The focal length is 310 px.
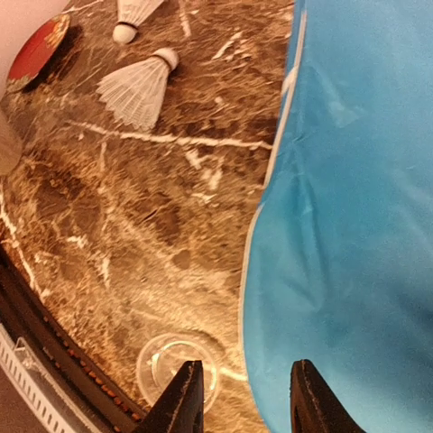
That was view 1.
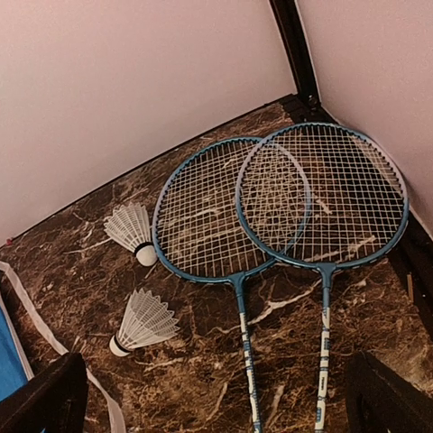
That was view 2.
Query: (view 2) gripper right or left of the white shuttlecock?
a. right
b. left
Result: a.
